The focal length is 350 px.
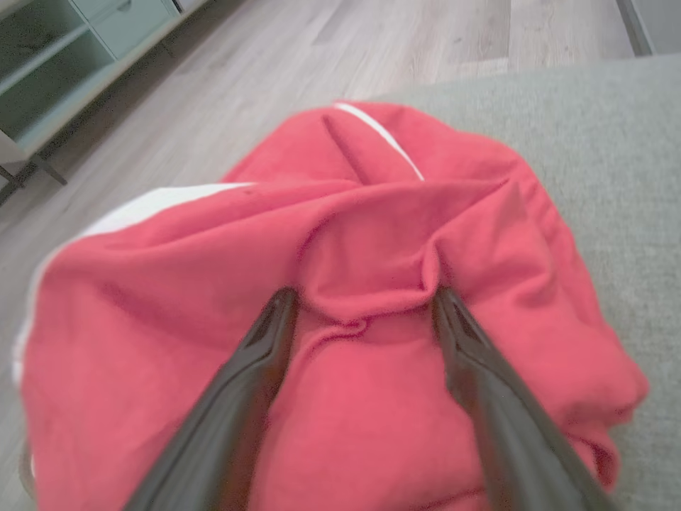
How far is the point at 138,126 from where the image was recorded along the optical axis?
1.417m

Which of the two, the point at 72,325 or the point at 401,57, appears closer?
the point at 72,325

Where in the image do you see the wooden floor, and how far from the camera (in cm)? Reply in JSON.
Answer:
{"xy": [264, 72], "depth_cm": 135.5}

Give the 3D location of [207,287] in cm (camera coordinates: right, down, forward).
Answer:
(-3.8, 0.9, 10.3)

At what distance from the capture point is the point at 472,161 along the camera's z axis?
0.124 metres

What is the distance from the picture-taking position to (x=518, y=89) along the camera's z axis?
22.4 cm

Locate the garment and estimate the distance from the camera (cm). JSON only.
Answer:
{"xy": [363, 234], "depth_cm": 10.1}

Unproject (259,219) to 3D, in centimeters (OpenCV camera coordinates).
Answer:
(-2.3, -1.0, 10.1)

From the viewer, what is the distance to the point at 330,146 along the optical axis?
0.125m

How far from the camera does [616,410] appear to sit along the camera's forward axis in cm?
7.3

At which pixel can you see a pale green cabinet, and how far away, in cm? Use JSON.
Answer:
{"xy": [15, 78], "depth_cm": 118.8}

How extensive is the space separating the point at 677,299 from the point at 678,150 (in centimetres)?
8.4

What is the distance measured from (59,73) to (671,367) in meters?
1.937

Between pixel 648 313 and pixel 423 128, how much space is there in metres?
0.105

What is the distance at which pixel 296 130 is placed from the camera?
5.14 inches

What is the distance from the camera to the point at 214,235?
0.101 meters

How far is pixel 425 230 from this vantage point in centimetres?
10.1

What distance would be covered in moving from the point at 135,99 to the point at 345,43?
0.999 m

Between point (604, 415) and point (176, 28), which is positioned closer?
point (604, 415)

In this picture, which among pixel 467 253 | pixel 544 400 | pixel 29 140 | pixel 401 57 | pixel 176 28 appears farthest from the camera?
pixel 176 28
